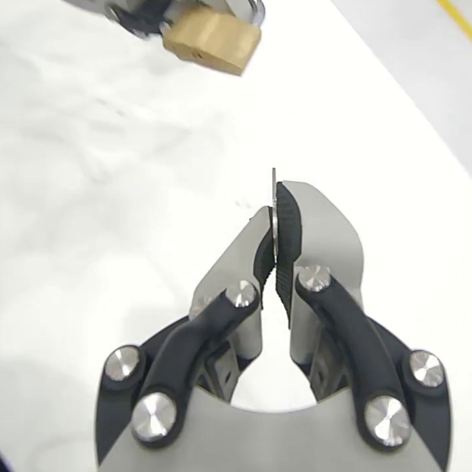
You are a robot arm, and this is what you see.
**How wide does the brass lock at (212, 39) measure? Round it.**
3 centimeters

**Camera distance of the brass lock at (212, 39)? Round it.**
16 centimeters

